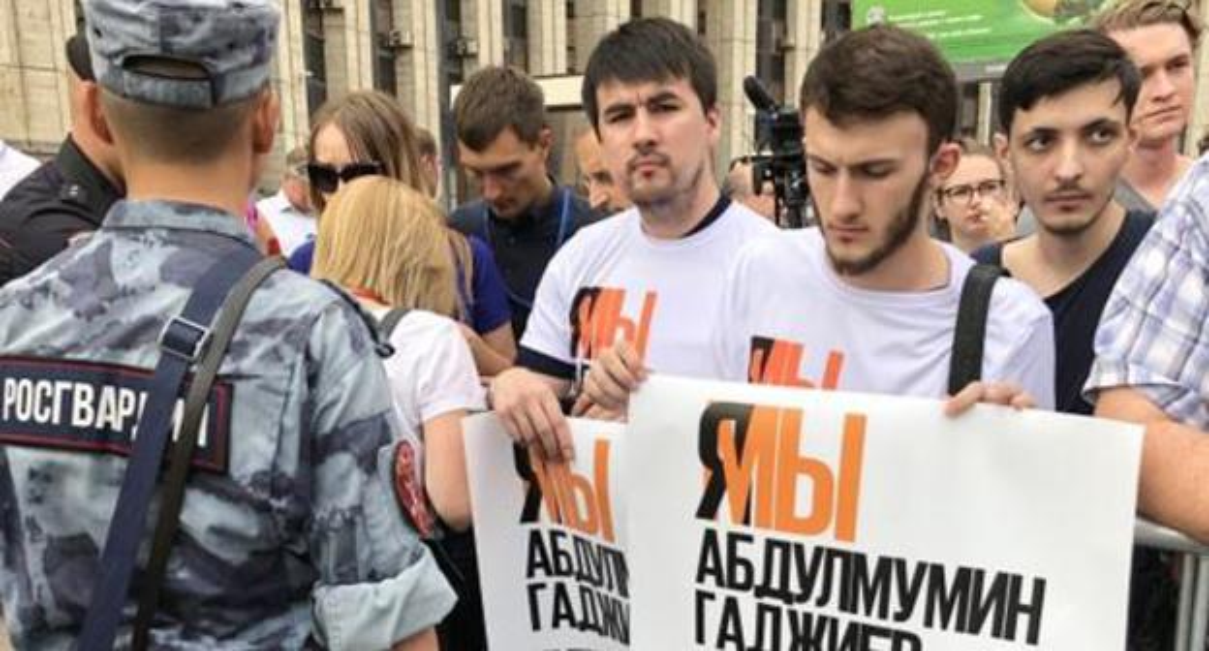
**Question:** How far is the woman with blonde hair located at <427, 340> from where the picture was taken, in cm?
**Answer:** about 167.7 centimetres

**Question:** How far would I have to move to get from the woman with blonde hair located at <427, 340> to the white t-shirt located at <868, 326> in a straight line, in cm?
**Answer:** about 57.4 centimetres

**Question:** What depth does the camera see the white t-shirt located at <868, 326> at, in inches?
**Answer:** about 57.1 inches

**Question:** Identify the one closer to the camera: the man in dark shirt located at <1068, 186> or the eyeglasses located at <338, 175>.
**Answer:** the man in dark shirt

